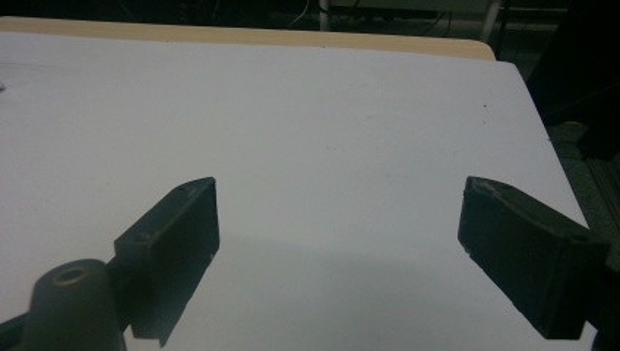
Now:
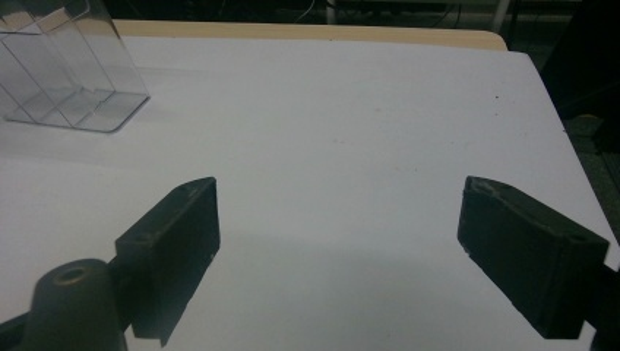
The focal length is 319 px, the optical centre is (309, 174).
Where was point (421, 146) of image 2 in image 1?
[412, 153]
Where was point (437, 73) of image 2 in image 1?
[428, 81]
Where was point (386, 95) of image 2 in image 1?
[379, 102]
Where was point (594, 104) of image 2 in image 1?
[579, 112]
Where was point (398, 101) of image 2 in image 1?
[390, 108]
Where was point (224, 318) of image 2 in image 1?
[219, 321]
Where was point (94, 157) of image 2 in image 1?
[87, 160]
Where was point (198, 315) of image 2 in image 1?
[192, 318]
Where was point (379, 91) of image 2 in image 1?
[371, 98]
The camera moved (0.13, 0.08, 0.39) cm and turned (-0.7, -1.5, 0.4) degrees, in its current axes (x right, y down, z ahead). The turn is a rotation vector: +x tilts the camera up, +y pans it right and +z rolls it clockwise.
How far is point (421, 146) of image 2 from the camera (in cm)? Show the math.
In image 1: (412, 153)
Lens distortion: small
Corrected for the turn = (412, 153) rotated by (0.7, 1.5, -0.4) degrees = (421, 148)
Disparity in y = 148 - 146 = 2 px, too small to triangulate
Estimated depth: about 23.2 cm
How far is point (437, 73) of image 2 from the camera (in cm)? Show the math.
In image 1: (428, 81)
Lens distortion: small
Corrected for the turn = (428, 81) rotated by (0.7, 1.5, -0.4) degrees = (437, 75)
Disparity in y = 75 - 73 = 2 px, too small to triangulate
Estimated depth: about 29.5 cm
